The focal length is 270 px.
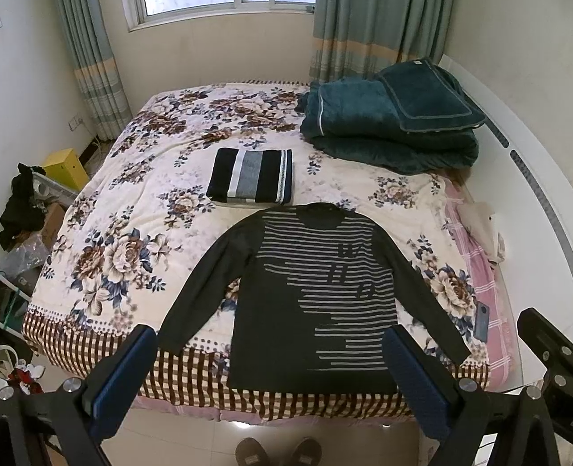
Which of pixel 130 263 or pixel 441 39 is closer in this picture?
pixel 130 263

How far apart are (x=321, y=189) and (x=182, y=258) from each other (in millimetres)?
569

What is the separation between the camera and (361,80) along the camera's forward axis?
1178 mm

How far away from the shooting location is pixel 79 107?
5.295ft

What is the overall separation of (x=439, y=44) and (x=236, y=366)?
2145mm

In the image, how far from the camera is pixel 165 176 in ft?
3.41

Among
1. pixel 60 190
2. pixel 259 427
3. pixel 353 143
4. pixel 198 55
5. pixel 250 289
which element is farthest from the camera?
pixel 198 55

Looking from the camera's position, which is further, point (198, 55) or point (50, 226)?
point (198, 55)

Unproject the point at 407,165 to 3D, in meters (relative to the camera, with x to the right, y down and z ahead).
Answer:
(0.529, -0.295, 1.078)

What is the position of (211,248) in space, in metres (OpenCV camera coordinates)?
(-0.236, 0.049, 0.840)

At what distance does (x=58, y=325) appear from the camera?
628 millimetres

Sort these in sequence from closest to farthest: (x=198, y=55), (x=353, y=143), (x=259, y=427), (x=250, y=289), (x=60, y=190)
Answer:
(x=250, y=289) → (x=259, y=427) → (x=353, y=143) → (x=60, y=190) → (x=198, y=55)

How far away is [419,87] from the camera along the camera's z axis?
40.49 inches

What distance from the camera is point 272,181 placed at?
928 millimetres

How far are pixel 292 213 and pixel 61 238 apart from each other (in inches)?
37.99

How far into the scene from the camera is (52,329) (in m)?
0.61

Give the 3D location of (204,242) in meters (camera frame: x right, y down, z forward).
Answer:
(-0.265, 0.031, 0.858)

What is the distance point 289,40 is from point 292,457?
2.31 m

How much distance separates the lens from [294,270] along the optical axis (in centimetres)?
81.8

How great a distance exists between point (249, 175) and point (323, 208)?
0.28 meters

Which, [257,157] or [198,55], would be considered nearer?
[257,157]

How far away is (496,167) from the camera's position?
3.124 ft

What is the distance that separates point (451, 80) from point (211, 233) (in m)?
1.44
